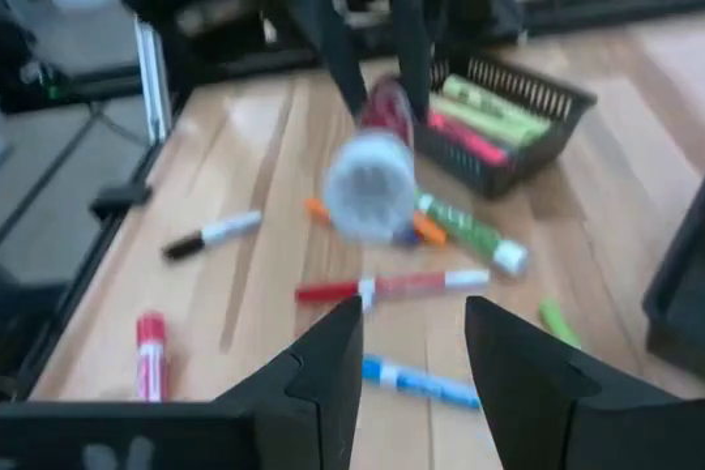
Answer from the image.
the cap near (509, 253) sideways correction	0.079 metres to the right
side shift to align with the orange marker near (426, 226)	0.028 metres to the right
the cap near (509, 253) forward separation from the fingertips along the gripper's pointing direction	0.165 metres
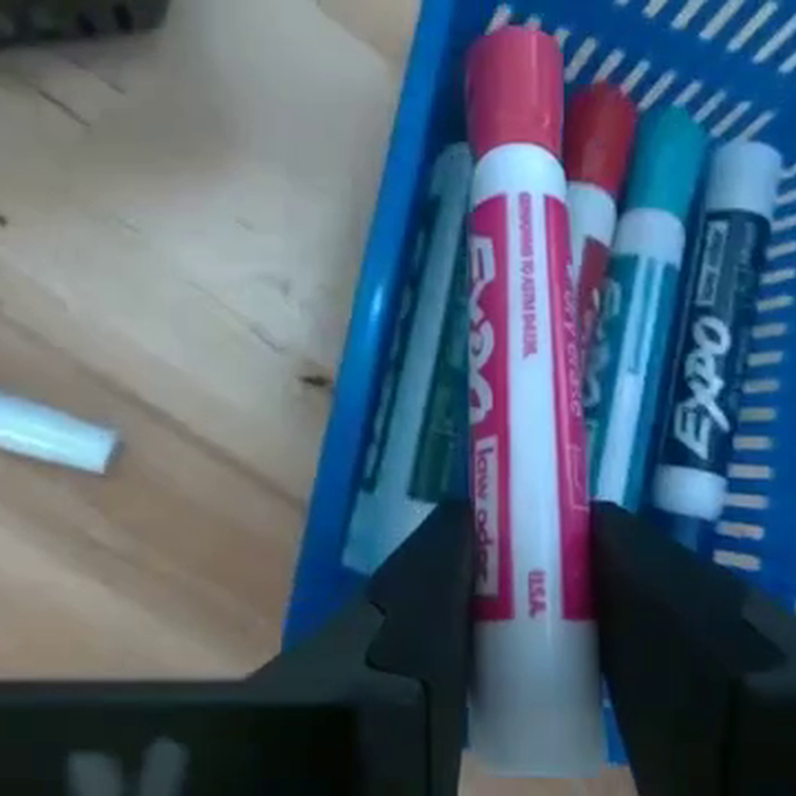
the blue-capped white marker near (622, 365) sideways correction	0.025 metres to the right
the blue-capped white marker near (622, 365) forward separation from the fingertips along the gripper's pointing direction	0.057 metres
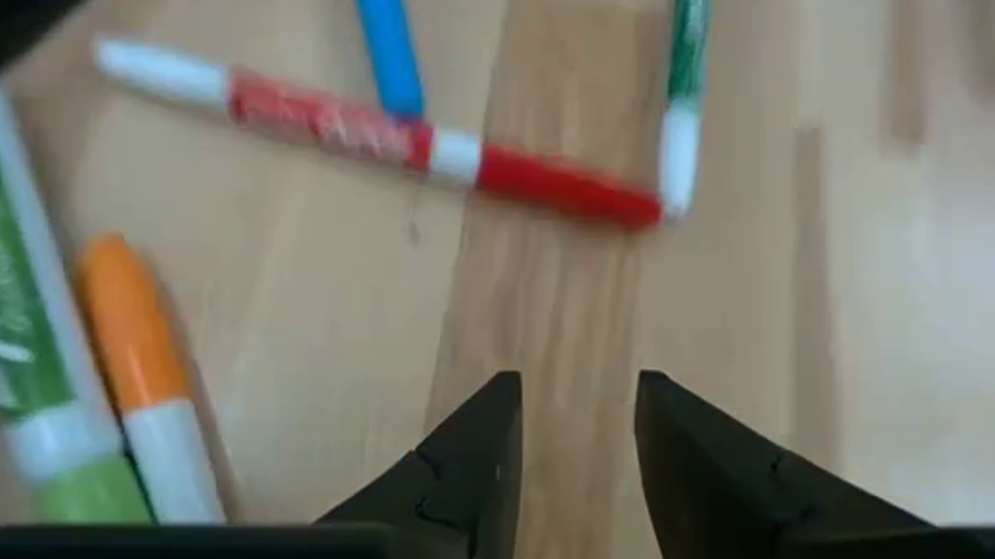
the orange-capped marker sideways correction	0.085 metres to the left
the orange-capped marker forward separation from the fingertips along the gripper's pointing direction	0.012 metres
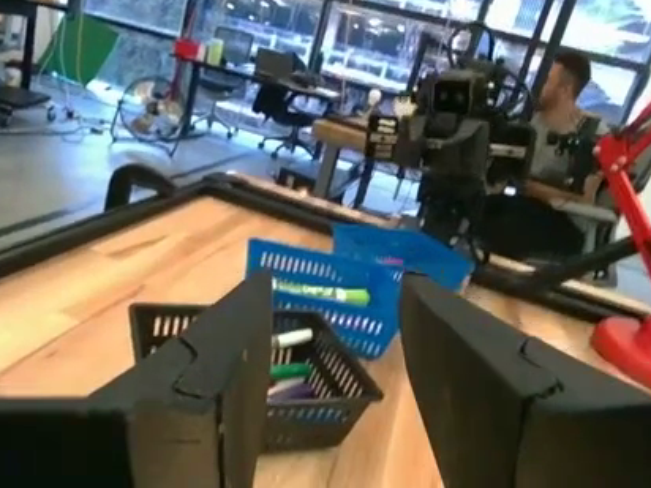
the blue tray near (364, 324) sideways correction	0.052 metres to the right
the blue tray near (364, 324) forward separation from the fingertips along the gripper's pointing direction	0.294 metres
